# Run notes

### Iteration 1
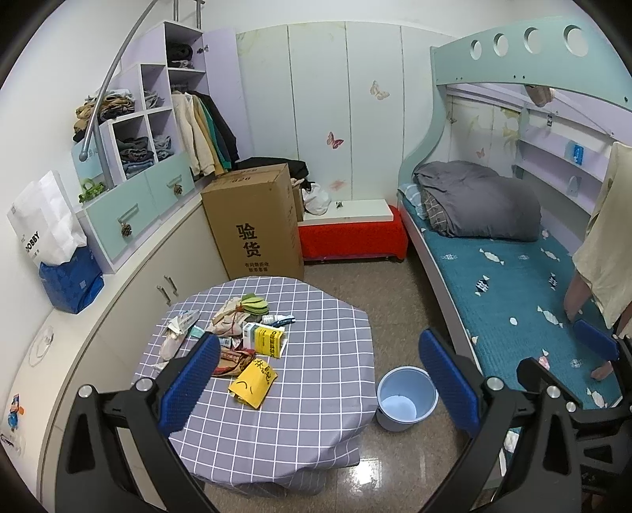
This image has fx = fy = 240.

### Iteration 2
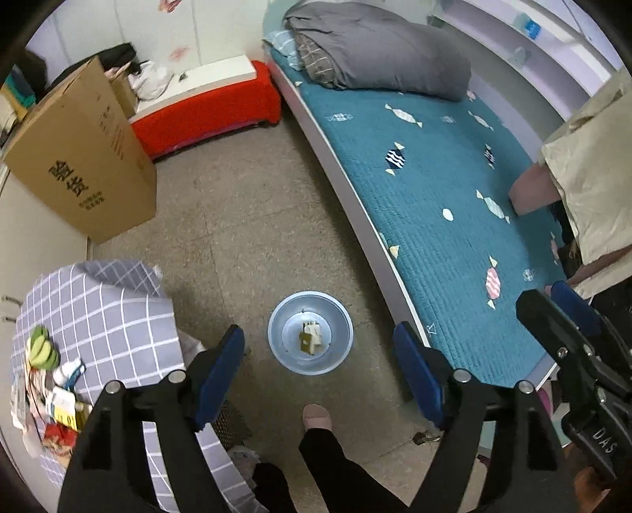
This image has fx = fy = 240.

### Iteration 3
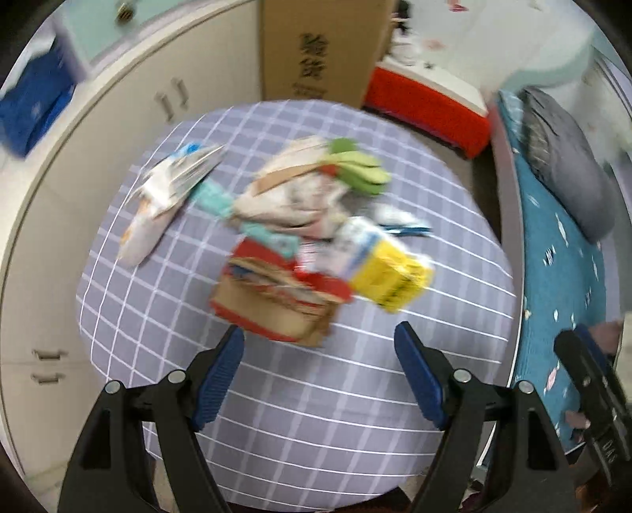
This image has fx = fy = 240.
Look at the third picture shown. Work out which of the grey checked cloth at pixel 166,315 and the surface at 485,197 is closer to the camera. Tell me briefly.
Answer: The grey checked cloth at pixel 166,315 is nearer.
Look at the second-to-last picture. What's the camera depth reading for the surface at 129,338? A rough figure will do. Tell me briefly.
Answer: The camera is 22 centimeters from the surface at 129,338.
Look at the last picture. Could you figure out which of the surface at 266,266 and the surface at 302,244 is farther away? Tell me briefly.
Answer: The surface at 302,244 is the farther one.
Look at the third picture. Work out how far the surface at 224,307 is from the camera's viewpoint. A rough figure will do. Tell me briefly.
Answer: About 20 centimeters from the camera.
